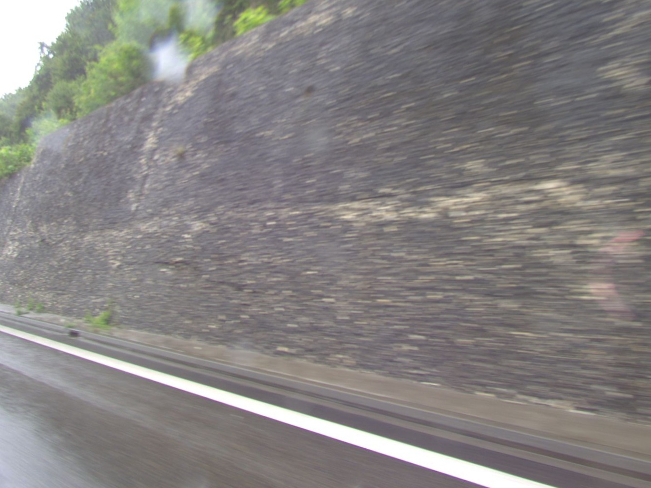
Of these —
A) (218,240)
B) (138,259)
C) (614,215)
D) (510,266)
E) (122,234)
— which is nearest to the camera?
(614,215)

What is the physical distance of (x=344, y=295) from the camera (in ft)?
21.0

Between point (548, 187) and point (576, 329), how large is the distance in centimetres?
143

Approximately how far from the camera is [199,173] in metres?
9.51

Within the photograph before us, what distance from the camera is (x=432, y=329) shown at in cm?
549

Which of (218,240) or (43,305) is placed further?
(43,305)

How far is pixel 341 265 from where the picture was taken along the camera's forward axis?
6528 millimetres

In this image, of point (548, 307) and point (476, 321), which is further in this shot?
point (476, 321)

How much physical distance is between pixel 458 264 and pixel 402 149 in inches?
69.4

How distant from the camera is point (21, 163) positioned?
20650 mm

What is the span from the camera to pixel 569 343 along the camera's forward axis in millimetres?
4647

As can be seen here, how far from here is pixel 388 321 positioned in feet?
19.5

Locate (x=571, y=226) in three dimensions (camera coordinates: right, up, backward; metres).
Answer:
(2.41, 0.16, -4.99)

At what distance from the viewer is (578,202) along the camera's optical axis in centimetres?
503

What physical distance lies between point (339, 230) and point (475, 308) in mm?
2244

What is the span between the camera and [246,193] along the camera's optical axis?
8381mm

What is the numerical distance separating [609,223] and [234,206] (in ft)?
18.5

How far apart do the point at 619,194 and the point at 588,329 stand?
1.32 metres

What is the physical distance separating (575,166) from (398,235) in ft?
6.65

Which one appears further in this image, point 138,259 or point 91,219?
point 91,219

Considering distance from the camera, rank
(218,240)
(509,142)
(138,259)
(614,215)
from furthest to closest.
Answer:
1. (138,259)
2. (218,240)
3. (509,142)
4. (614,215)

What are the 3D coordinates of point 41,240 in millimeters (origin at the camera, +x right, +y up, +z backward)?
(-8879, 119, -14450)

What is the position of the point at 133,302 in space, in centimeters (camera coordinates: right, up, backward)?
(-401, -119, -976)
